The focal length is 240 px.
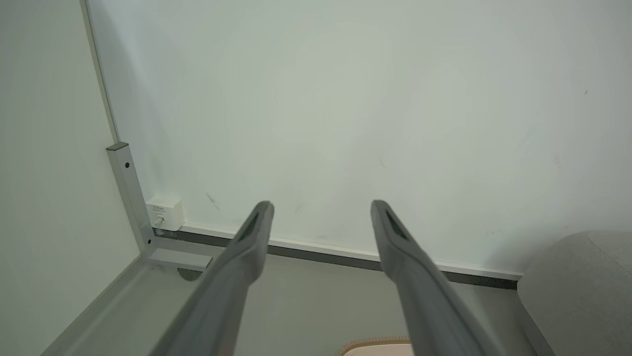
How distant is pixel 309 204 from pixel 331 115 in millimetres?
260

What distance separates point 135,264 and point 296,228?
0.440 meters

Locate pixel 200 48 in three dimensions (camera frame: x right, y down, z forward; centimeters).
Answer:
(-26.3, -32.1, 53.3)

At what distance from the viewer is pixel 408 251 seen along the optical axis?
3.01 inches

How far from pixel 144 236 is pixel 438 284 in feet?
2.412

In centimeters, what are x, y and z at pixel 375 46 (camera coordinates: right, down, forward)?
(12.5, -30.1, 49.9)

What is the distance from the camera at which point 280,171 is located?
2.151 feet

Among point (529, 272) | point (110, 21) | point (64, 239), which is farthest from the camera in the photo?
point (529, 272)

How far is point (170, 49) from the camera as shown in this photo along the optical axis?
54.0 centimetres

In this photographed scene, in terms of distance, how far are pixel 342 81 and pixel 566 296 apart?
0.673 metres

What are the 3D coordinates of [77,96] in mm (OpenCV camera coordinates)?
(-441, -172, 419)

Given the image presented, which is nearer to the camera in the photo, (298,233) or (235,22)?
(235,22)

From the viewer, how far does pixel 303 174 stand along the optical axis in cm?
65.3

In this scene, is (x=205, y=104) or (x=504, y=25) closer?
(x=504, y=25)

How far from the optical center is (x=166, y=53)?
544 millimetres

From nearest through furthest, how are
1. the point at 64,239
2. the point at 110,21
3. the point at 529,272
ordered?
1. the point at 64,239
2. the point at 110,21
3. the point at 529,272

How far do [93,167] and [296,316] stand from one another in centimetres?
57.3

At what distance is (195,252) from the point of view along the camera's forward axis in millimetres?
749

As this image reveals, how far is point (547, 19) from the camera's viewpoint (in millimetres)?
438

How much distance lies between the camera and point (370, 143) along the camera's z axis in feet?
1.953

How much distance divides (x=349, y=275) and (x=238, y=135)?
53.2 centimetres

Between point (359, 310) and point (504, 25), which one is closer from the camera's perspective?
point (504, 25)

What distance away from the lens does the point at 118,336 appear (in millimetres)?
525
